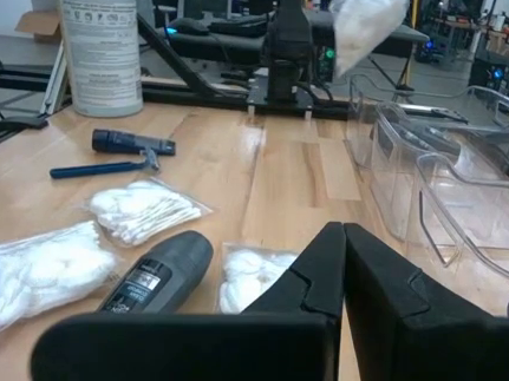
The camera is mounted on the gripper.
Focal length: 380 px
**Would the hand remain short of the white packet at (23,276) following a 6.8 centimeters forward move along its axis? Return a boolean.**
true

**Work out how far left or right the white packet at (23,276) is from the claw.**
21.2 centimeters left

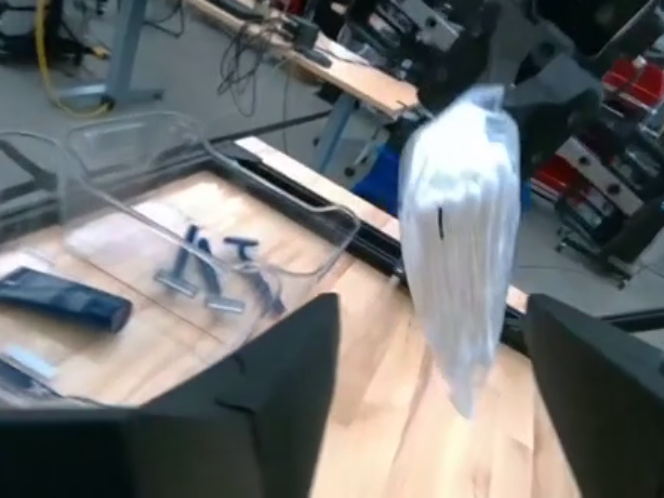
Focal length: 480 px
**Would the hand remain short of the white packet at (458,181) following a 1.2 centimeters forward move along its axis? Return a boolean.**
true

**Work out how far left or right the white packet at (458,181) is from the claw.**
0.8 centimeters right

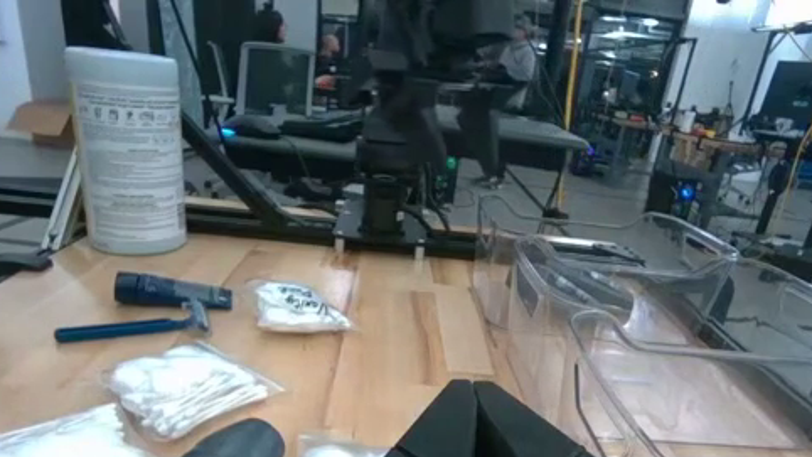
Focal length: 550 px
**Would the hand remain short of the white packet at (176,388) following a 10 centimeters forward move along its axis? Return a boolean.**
true

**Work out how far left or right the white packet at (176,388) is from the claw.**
17.9 centimeters left

